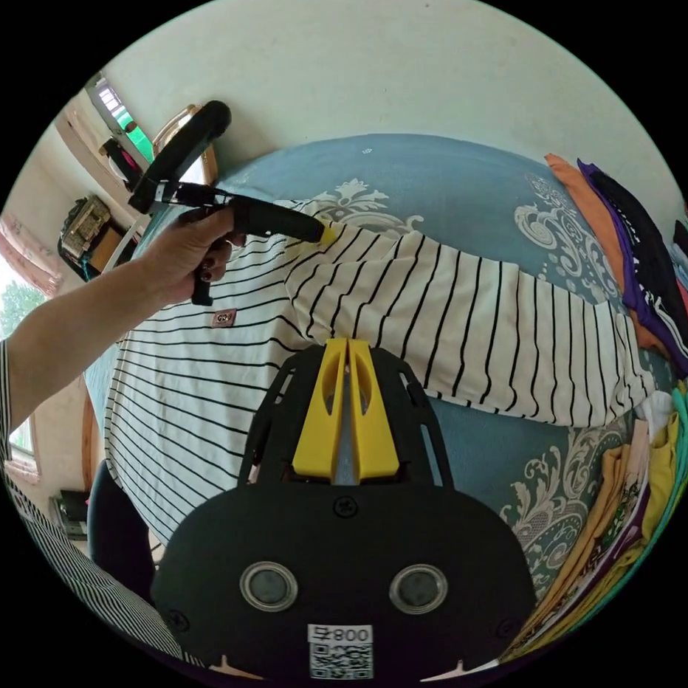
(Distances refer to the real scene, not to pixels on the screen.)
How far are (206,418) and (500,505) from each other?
0.35 m

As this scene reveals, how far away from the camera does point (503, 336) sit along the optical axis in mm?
171

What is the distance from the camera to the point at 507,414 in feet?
0.49

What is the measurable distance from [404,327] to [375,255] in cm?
11.3

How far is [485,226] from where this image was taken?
0.753 feet

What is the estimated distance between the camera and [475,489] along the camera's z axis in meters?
0.14

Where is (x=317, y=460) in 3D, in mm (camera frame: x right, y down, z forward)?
(-9, 38, 60)

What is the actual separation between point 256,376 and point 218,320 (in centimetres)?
12.5

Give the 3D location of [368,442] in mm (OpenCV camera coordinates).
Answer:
(9, 34, 66)

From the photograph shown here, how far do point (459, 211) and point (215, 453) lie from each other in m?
0.48

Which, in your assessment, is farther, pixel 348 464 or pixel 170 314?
pixel 170 314

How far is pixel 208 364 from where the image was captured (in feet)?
0.84

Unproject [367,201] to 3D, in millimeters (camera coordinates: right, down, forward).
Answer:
(40, -236, 297)

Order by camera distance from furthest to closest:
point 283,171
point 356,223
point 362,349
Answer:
point 283,171 → point 356,223 → point 362,349

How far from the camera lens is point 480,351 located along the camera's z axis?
0.574 ft

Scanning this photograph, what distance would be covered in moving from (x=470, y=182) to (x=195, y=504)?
67.9cm

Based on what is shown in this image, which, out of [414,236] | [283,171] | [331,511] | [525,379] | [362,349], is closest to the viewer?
[331,511]

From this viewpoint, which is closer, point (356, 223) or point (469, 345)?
point (469, 345)

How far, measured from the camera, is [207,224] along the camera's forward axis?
0.478 feet

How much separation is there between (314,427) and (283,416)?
13 millimetres

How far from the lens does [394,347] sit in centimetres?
19.6

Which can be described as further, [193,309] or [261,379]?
[193,309]

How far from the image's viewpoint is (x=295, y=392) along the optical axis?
8.4cm
